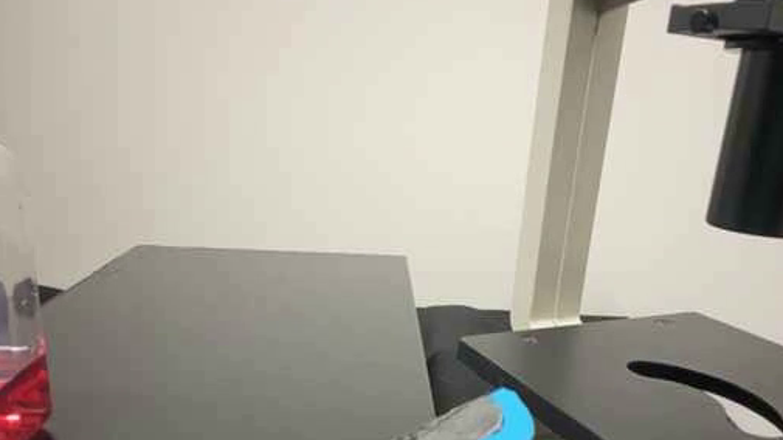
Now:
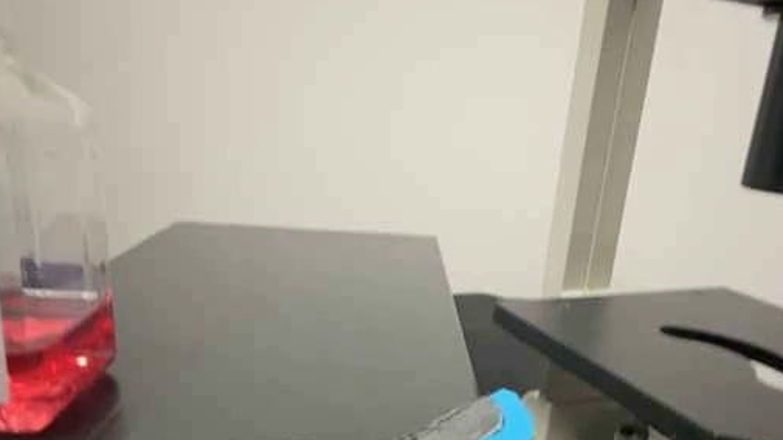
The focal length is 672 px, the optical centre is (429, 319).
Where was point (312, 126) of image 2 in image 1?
[281, 138]
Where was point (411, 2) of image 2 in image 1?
[379, 12]
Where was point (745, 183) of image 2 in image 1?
[709, 220]
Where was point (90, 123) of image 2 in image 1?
[14, 169]
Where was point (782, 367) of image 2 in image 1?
[754, 408]
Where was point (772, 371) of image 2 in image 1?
[745, 411]
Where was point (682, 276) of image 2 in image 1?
[658, 284]
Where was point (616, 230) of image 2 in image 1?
[584, 256]
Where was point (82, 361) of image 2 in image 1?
[14, 420]
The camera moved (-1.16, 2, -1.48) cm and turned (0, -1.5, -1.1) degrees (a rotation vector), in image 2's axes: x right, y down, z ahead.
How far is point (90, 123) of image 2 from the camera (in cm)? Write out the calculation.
Same point in image 1: (14, 169)
Lens distortion: small
Without the rotation = (14, 169) rotated by (0, 1.5, 1.1) degrees = (41, 164)
Parallax in x = 41 - 90 = -49 px
Pixels from centre = 41 - 429 = -388 px
Depth = (focal length * move right - pixels from centre * move ahead) / parallax = (672 * (-1.16) - (-388) * (-1.48)) / (-49) = (-779.52 - 574.24) / (-49) = -1353.76 / (-49) = 27.6 cm
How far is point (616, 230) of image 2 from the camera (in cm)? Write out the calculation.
Same point in image 1: (584, 256)
Lens distortion: small
Without the rotation = (584, 256) rotated by (0, 1.5, 1.1) degrees = (604, 259)
Parallax in y = 259 - 230 = 29 px
Pixels from centre = 259 - 319 = -60 px
Depth = (focal length * move down - pixels from centre * move ahead) / parallax = (672 * 2 - (-60) * (-1.48)) / 29 = (1344 - 88.8) / 29 = 1255.2 / 29 = 43.3 cm
